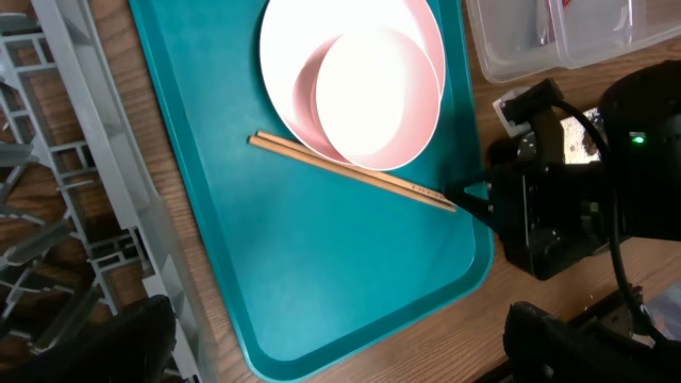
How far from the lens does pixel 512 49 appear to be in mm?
410

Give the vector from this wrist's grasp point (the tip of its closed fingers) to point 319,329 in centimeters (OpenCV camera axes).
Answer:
(-2.1, 10.3, 25.0)

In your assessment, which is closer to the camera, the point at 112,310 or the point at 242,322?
the point at 112,310

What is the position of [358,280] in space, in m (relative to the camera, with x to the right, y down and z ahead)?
(0.017, 0.091, 0.358)

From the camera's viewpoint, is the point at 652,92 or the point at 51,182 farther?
the point at 51,182

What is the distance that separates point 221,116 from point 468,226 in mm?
300

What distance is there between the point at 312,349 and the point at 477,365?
241mm

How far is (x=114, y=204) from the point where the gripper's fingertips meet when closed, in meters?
0.15

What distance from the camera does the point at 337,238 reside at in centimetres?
34.3

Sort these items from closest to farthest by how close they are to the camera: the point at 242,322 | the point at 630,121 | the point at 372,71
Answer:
the point at 630,121, the point at 242,322, the point at 372,71

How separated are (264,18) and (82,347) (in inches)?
10.44

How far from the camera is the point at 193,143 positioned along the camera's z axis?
11.00 inches

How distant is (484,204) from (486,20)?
0.21 metres

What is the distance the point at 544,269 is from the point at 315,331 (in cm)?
30.1

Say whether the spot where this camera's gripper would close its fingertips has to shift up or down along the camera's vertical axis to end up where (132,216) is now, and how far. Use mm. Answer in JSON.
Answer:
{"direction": "up", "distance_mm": 21}

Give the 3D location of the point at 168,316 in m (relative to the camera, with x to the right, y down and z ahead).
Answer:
(-0.047, 0.034, 0.093)

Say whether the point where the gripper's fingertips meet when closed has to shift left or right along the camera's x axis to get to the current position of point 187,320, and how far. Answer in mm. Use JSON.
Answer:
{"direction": "left", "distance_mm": 99}

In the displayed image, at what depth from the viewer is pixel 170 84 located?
265 mm

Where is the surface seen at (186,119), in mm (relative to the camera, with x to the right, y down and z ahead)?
(-124, -58, 275)

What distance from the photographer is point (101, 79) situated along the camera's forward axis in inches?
8.10

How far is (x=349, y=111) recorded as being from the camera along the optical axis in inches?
12.76

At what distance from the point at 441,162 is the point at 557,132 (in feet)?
0.39

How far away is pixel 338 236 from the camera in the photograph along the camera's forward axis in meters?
0.34

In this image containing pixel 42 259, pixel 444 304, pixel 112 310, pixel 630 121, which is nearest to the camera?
pixel 630 121

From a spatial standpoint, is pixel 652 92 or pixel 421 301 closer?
pixel 652 92

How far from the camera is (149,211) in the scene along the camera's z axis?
8.62 inches

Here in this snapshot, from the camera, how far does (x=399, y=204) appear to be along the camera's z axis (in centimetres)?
36.9
